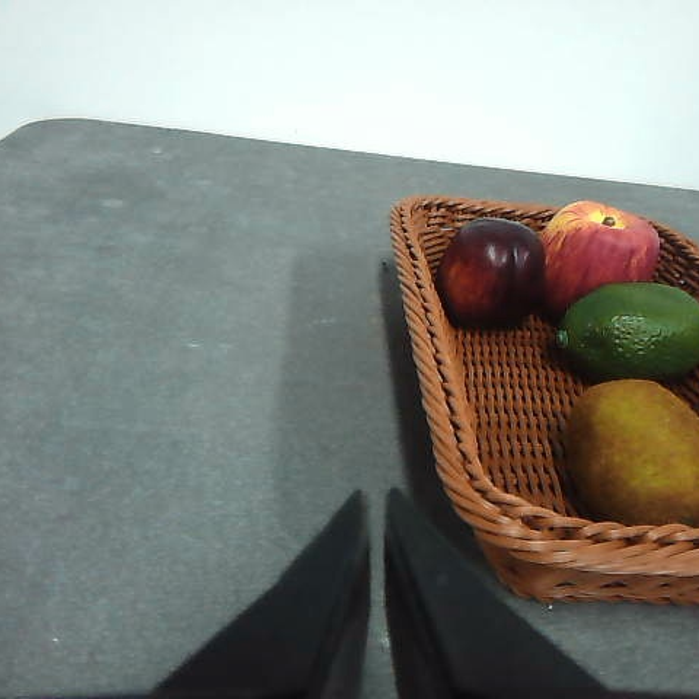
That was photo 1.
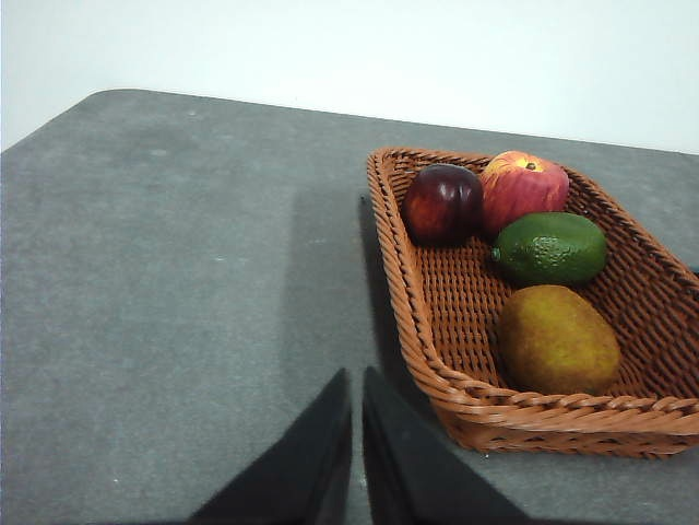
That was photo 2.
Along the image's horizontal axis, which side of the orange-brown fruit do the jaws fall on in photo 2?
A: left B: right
A
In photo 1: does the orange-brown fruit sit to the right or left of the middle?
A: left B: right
B
